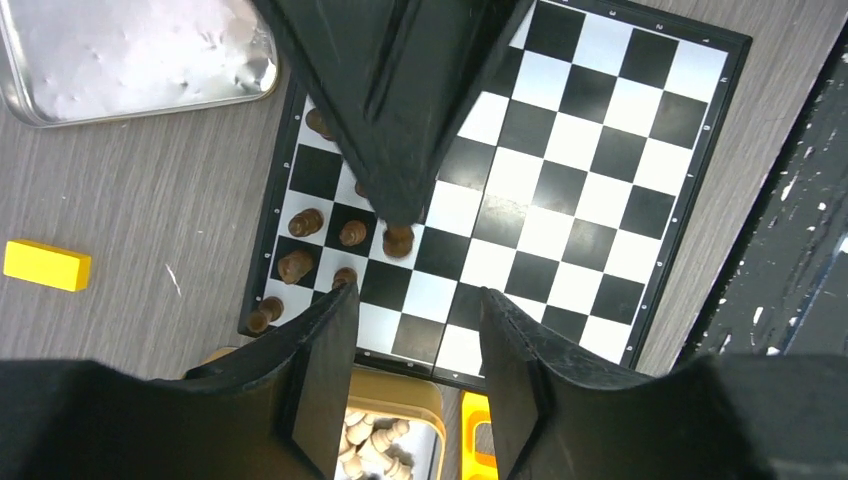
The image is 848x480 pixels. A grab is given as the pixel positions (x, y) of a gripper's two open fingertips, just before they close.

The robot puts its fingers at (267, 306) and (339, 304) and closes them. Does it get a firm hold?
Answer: No

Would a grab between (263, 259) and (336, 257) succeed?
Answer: Yes

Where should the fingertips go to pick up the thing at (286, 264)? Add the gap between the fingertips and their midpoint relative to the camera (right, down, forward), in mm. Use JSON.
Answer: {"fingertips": [[274, 281], [324, 243]], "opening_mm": 43, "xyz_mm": [-83, 15, 289]}

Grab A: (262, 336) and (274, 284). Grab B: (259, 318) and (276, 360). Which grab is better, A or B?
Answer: A

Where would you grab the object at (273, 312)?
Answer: [[251, 291], [286, 328]]

